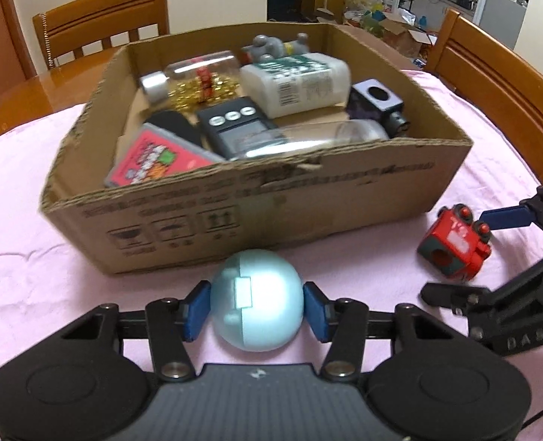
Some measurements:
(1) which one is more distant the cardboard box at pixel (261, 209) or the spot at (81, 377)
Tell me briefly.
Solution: Looks like the cardboard box at pixel (261, 209).
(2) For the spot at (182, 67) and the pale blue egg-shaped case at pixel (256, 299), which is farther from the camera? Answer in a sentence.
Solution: The spot at (182, 67), it's more distant.
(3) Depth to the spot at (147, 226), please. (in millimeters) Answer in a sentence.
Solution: It's about 131 mm away.
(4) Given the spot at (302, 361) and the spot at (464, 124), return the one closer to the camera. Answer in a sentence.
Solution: I'd say the spot at (302, 361).
